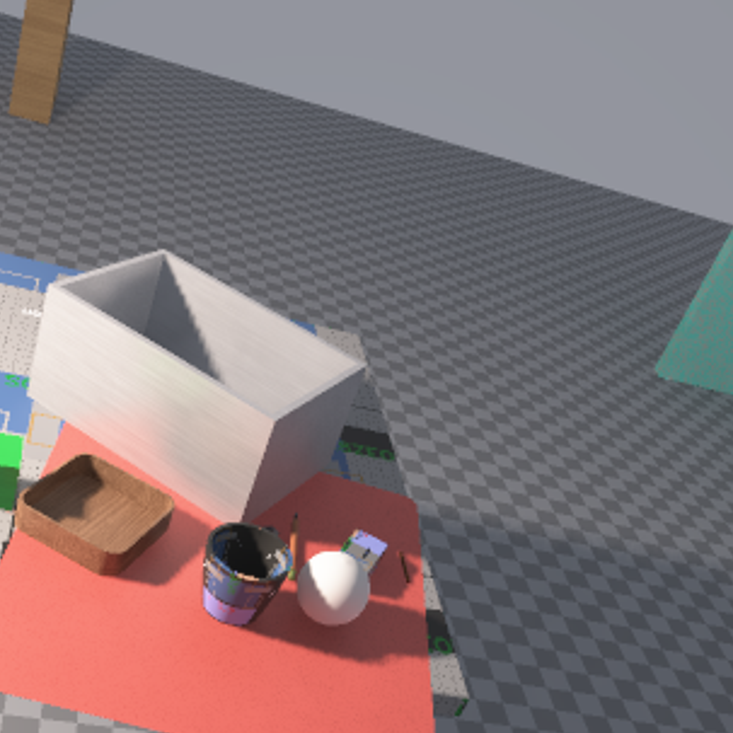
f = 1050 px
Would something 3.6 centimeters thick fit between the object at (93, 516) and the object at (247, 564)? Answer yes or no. Yes.
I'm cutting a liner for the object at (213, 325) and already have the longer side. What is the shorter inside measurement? 18.5 centimeters.
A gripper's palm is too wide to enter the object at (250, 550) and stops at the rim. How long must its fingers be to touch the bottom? 6.6 centimeters.
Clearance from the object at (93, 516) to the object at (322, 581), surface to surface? 14.4 centimeters.
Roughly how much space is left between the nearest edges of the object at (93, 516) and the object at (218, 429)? 4.6 centimeters.
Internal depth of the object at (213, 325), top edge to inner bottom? 13.4 centimeters.
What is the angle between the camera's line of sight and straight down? 64 degrees.
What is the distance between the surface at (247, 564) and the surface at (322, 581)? 8.1 centimeters.
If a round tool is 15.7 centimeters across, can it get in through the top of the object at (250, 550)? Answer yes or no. No.
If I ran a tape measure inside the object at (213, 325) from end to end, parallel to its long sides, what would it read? 28.0 centimeters.
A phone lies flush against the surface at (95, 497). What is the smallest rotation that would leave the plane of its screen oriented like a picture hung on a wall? 89 degrees.
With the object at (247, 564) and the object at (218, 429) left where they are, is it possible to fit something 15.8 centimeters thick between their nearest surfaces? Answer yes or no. No.
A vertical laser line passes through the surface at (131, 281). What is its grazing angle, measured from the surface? 0 degrees.
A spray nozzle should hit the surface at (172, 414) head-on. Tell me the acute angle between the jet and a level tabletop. 0 degrees.
